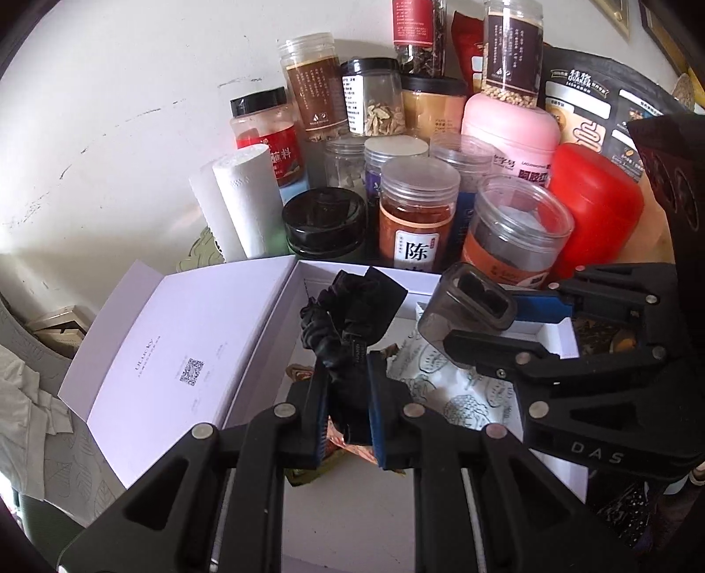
Q: Does the width of the black-lidded jar exceed 10 centimetres?
A: No
Q: Guess how far the paper roll is from the lens.
A: About 23 centimetres
Q: Camera distance of the bow?
A: About 13 centimetres
Q: From this vantage point, how far off is the open white box?
A: About 25 centimetres
